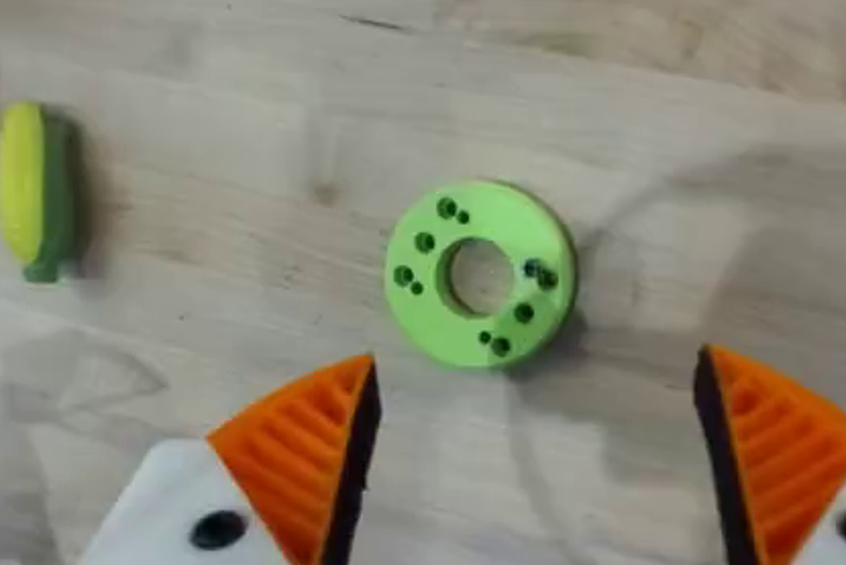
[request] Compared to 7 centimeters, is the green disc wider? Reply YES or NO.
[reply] YES
